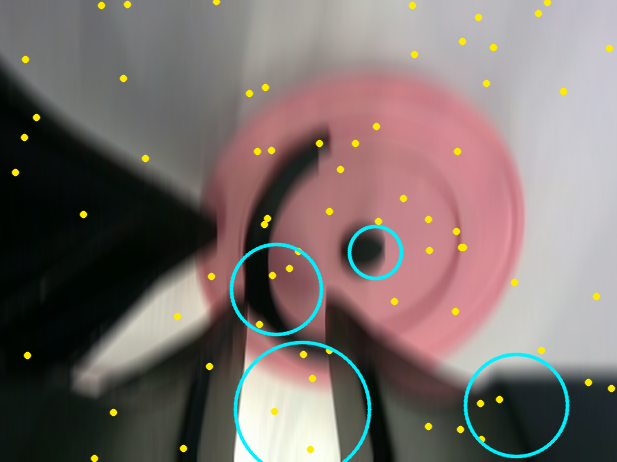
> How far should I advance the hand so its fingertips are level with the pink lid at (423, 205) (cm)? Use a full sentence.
Counting only the direction the gripper points, the pink lid at (423, 205) is ahead of the jaw tips by 3.2 centimetres.
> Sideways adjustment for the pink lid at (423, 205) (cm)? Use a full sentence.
Compared with the fingertips, the pink lid at (423, 205) sits off to the side by 5.2 centimetres to the right.
